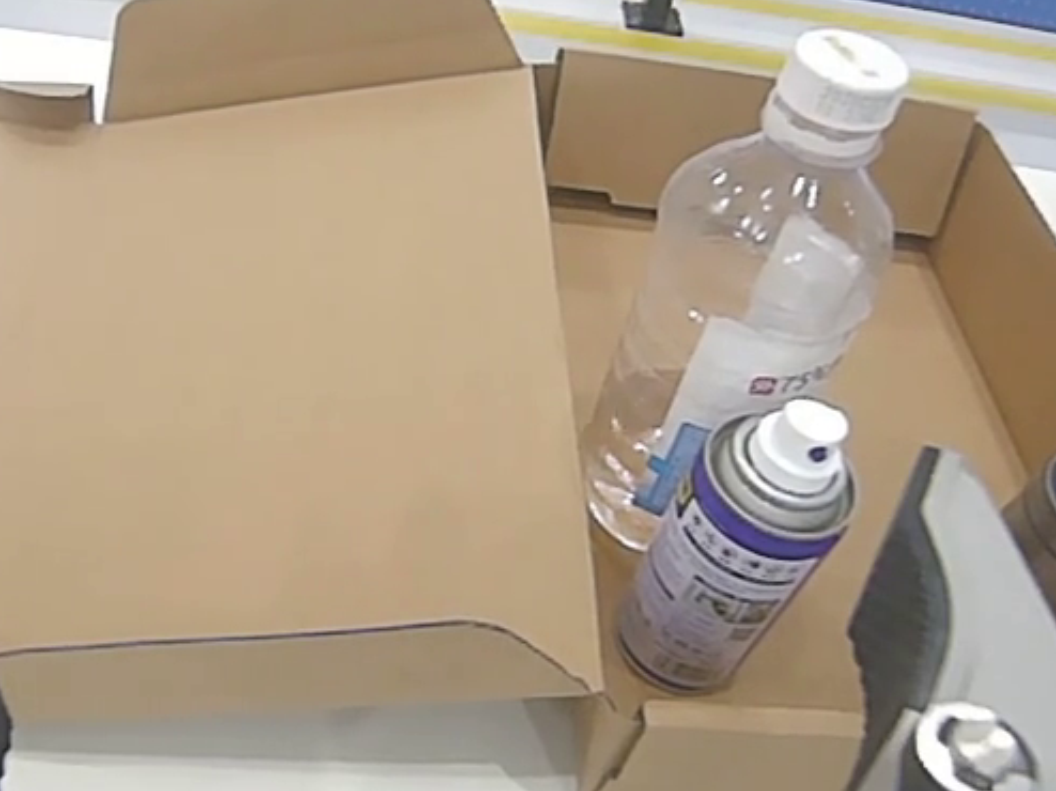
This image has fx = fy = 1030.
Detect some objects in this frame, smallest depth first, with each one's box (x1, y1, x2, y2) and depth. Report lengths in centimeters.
1. spray can: [616, 398, 855, 691], 26.5 cm
2. clear plastic bottle: [584, 30, 909, 549], 27.3 cm

